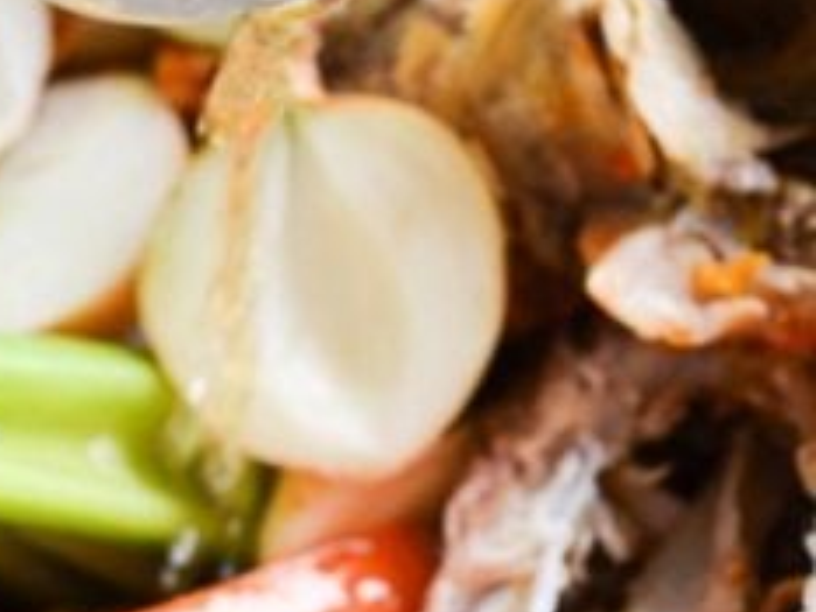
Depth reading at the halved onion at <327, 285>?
approx. 71 cm
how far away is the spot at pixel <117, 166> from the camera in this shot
approx. 73 cm
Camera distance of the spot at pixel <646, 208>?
approx. 70 cm
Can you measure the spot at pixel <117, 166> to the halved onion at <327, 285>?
approx. 5 cm
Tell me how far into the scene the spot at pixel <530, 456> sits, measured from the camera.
approx. 70 cm
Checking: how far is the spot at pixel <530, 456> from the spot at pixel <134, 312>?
approx. 8 cm
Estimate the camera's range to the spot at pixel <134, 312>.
approx. 73 cm
